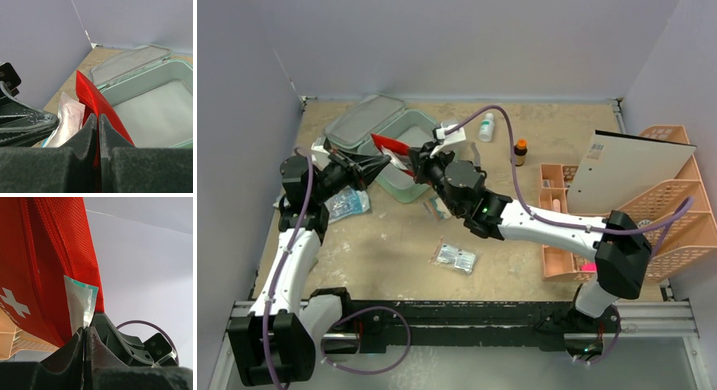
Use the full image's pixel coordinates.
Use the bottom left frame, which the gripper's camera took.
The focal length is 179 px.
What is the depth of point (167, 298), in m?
0.93
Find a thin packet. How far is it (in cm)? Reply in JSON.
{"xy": [81, 305], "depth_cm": 12.9}
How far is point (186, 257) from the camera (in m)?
0.93
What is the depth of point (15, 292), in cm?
15.8
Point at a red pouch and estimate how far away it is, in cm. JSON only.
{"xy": [9, 251], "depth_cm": 12.5}
